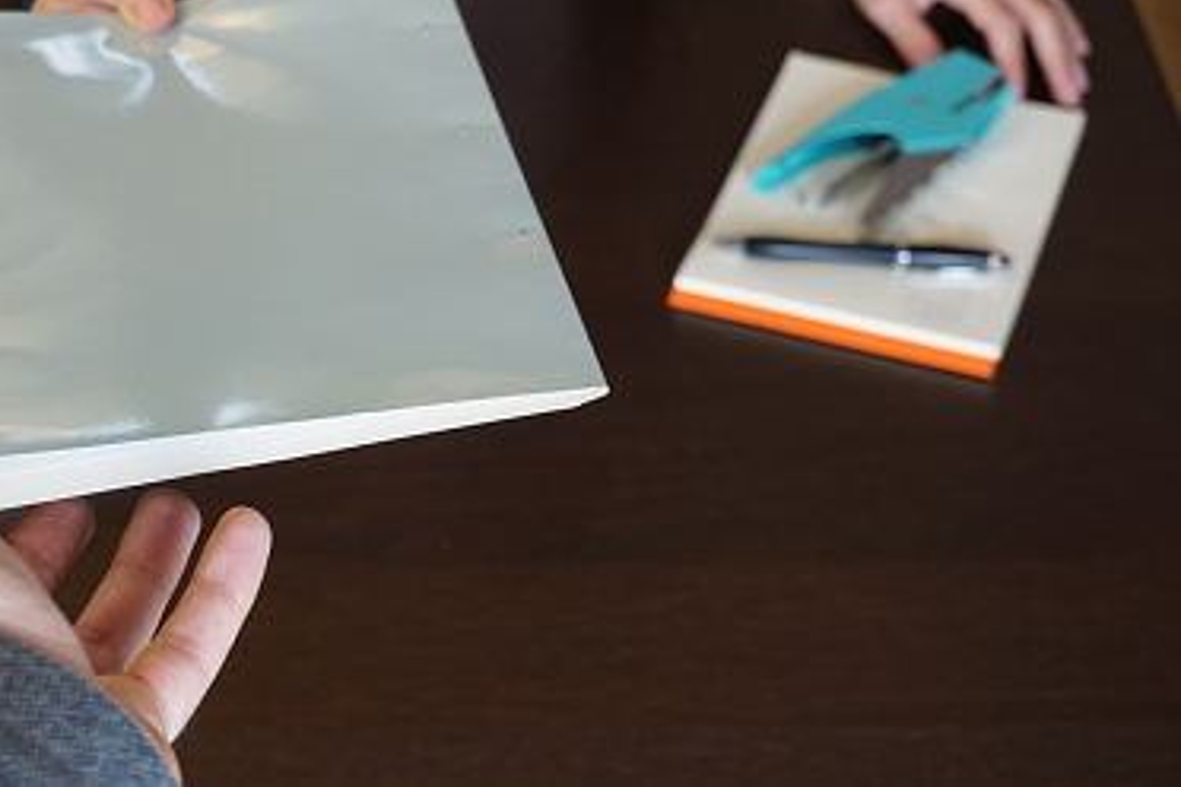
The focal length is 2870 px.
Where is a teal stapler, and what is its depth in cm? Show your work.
Pixel: (900, 131)
Opposite edges: (757, 188), (1004, 80)
Span in pixels = √((1004 - 757)² + (188 - 80)²) = 270 px
True span ≈ 12.9 cm
Depth = focal length × true span / span in pixels = 2870 × 12.9 / 270 = 137.1 cm
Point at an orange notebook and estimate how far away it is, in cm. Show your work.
Pixel: (931, 217)
Opposite edges: (684, 258), (1052, 217)
Span in pixels = √((1052 - 684)² + (258 - 217)²) = 370 px
True span ≈ 16.8 cm
Depth = focal length × true span / span in pixels = 2870 × 16.8 / 370 = 130.3 cm
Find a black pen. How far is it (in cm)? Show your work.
Pixel: (874, 255)
Opposite edges: (719, 242), (1004, 261)
Span in pixels = √((1004 - 719)² + (261 - 242)²) = 286 px
True span ≈ 13.0 cm
Depth = focal length × true span / span in pixels = 2870 × 13.0 / 286 = 130.5 cm
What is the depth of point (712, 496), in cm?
121.4
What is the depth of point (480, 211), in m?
1.17
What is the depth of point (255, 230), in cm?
116.4
